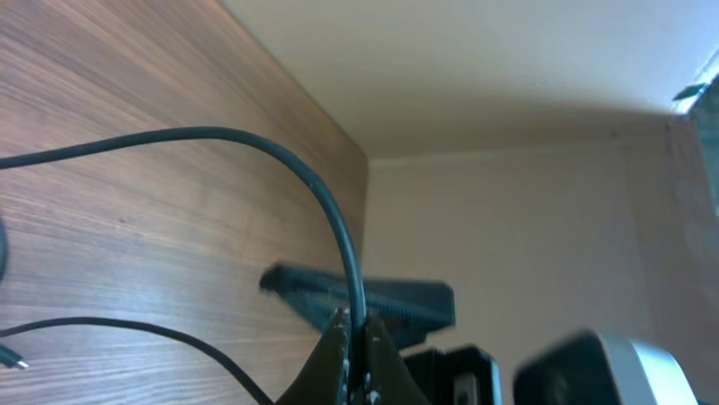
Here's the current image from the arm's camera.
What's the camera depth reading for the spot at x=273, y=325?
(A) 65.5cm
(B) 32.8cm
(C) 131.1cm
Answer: (A) 65.5cm
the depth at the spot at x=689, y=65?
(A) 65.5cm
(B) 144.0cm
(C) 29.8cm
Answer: (A) 65.5cm
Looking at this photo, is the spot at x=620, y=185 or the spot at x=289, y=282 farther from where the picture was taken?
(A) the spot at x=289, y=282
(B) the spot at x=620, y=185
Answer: (B) the spot at x=620, y=185
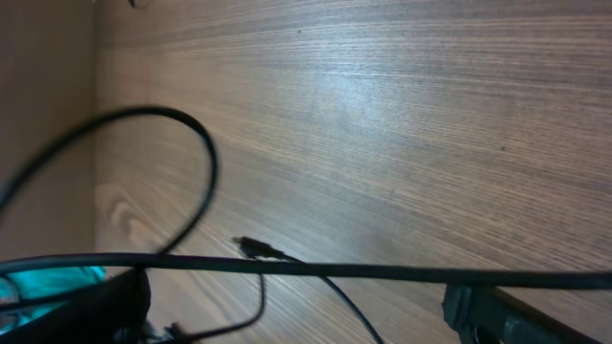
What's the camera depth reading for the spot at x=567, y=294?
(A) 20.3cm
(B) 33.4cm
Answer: (A) 20.3cm
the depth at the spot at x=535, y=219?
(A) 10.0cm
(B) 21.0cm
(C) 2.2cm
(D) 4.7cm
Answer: (B) 21.0cm
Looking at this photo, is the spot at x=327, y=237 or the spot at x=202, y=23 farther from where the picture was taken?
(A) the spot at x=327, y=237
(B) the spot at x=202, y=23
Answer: (B) the spot at x=202, y=23
